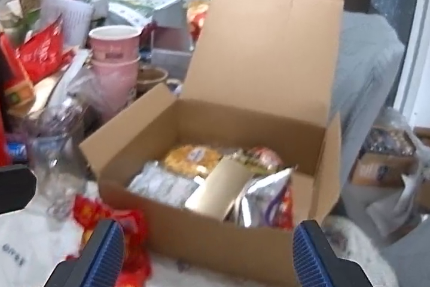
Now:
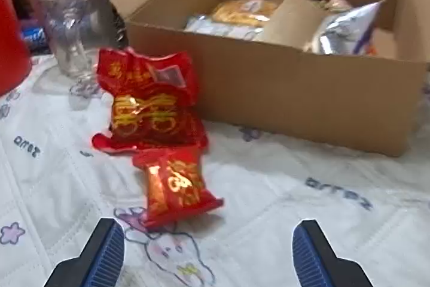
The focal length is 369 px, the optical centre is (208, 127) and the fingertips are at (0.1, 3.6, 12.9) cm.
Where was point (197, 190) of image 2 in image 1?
out of view
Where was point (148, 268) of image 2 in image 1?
out of view
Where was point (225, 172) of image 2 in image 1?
out of view
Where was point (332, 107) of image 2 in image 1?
[242, 256]
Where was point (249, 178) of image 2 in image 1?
out of view
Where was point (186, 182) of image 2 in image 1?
out of view
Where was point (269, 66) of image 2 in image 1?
[199, 227]
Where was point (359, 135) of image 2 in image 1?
[263, 273]
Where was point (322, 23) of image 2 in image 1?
[245, 186]
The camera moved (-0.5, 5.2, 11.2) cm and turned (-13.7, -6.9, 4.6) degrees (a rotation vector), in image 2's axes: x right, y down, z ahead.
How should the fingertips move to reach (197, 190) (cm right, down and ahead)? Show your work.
In image 1: out of view, so can't triangulate
Depth ≈ 23.8 cm
Right of the camera = (x - centre x) · depth / focal length = (197 - 208) · 23.8 / 369 = -0.7 cm
Down from the camera = (y - centre y) · depth / focal length = (190 - 127) · 23.8 / 369 = 4.1 cm
From the fingertips = (right, down, depth) - fingertips = (-0.7, 4.1, 23.8) - (0.1, 3.6, 12.9) = (-0.8, 0.5, 10.9) cm
Is that point where the fingertips would close? no
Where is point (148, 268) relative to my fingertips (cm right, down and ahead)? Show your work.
In image 1: out of view, so can't triangulate
Depth ≈ 19.5 cm
Right of the camera ≈ -3.4 cm
Down from the camera ≈ 7.9 cm
From the fingertips = (right, down, depth) - fingertips = (-3.4, 7.9, 19.5) - (0.1, 3.6, 12.9) = (-3.5, 4.3, 6.6) cm
Is that point where the fingertips would close? no
